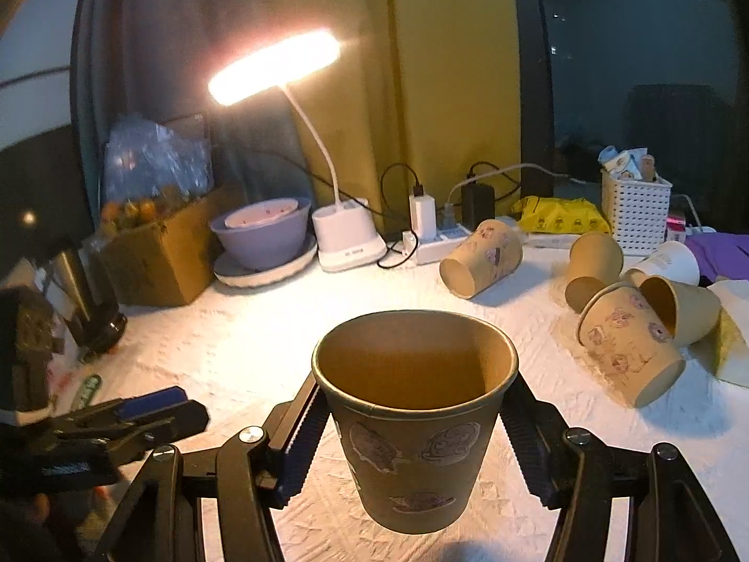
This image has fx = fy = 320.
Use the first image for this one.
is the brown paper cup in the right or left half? right
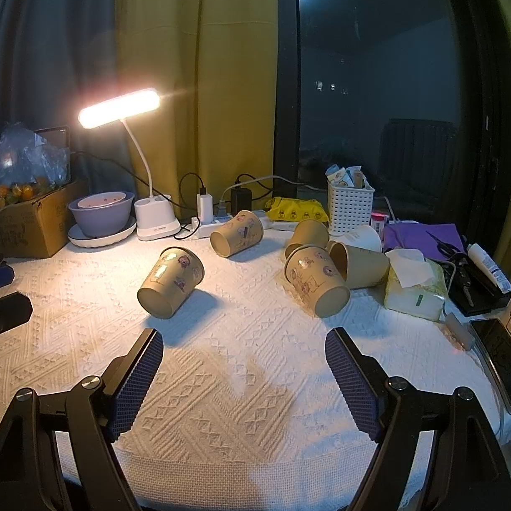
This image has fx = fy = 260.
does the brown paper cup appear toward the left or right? left
